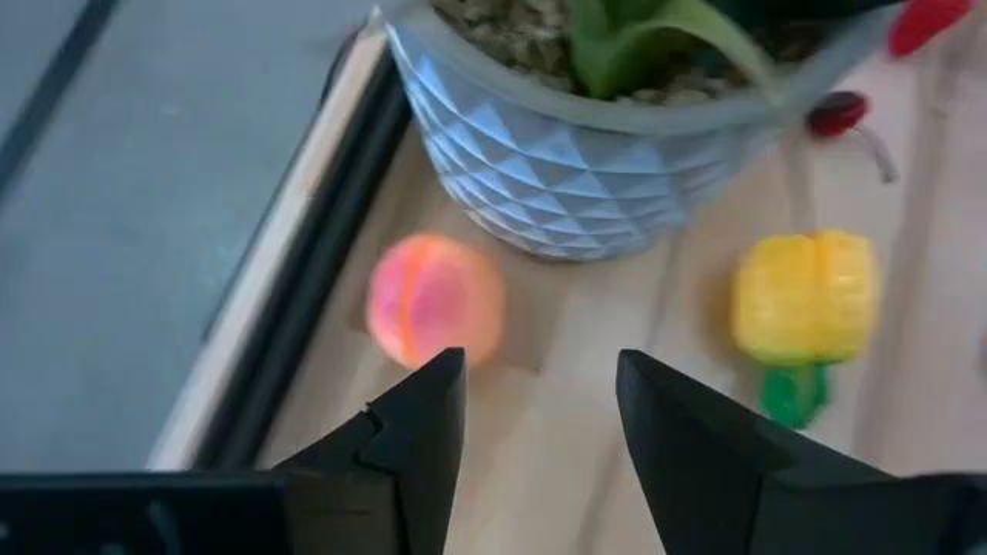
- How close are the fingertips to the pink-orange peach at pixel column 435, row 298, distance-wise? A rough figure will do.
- 82mm
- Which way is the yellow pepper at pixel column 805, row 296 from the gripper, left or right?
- Right
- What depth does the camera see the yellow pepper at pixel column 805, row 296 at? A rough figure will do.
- 180mm
